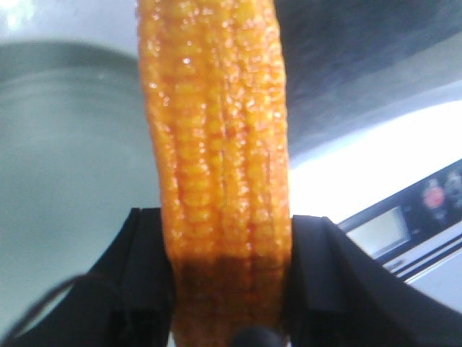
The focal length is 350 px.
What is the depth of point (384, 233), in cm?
19.7
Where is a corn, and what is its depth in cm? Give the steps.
Pixel: (212, 64)
Endpoints: (159, 174), (287, 169)
Apparent size = sqrt((287 - 159)**2 + (174 - 169)**2) = 128 px
Real size ~ 3.2 cm
Depth = focal length * real size / apparent size = 350 * 3.2 / 128 = 8.8 cm
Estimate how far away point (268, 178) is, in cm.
8.7
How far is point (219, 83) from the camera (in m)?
0.08
